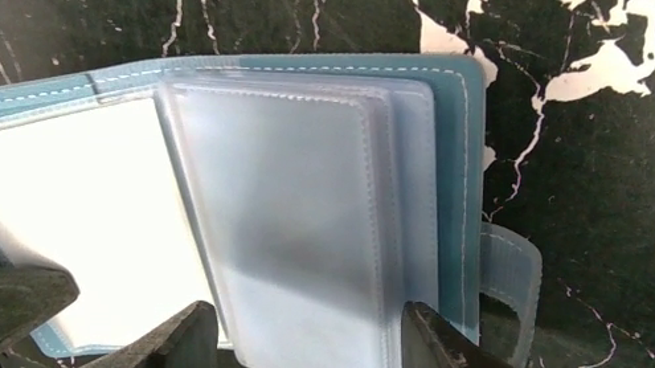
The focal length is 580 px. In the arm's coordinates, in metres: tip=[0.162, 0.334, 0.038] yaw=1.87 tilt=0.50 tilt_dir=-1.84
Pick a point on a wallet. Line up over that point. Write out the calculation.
Wallet: pixel (249, 182)
Going straight down, the gripper lands at: (319, 292)
Gap right in the image: about -0.020 m
Gap up in the image: about 0.030 m
Image right, in the arm's axes = (cos(yaw), sin(yaw)) = (cos(1.87), sin(1.87)) = (-0.295, 0.956)
Image up, in the arm's axes = (-sin(yaw), cos(yaw)) = (-0.956, -0.295)
Move = gap right * image right + gap up * image up = -0.020 * (-0.295, 0.956) + 0.030 * (-0.956, -0.295) = (-0.023, -0.028) m
New position = tip + move = (0.162, 0.334) + (-0.023, -0.028) = (0.139, 0.306) m
Distance to move = sqrt((-0.023)^2 + (-0.028)^2) = 0.036 m
Lined up already (within 0.02 m)? 0.036 >= 0.02, so no
